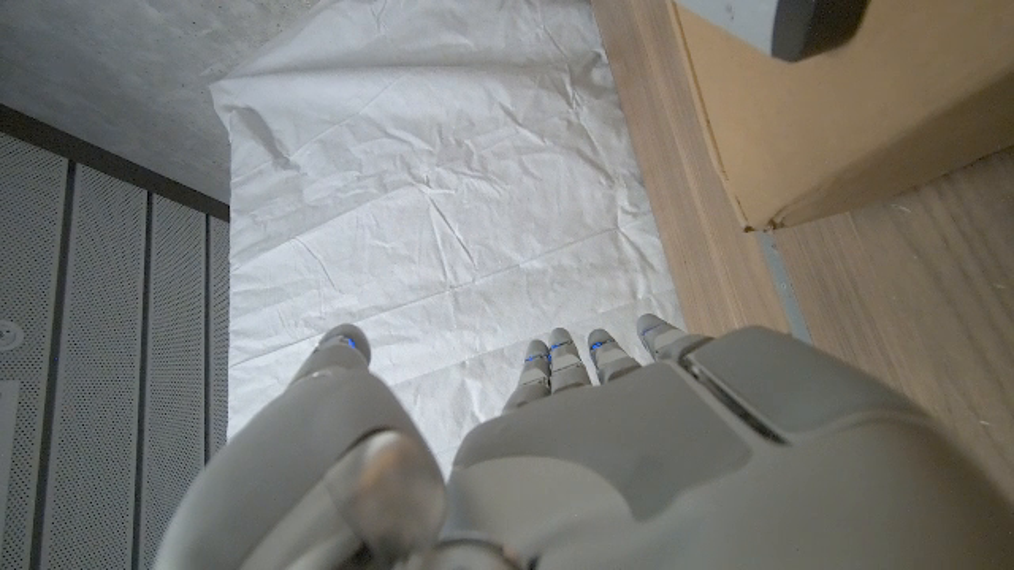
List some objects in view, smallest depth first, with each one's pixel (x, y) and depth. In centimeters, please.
cardboard box: [922, 91], 7.4 cm
white crumpled sheet: [457, 184], 62.3 cm
gray perforated metal panel: [175, 380], 118.1 cm
gray perforated metal panel: [219, 244], 143.5 cm

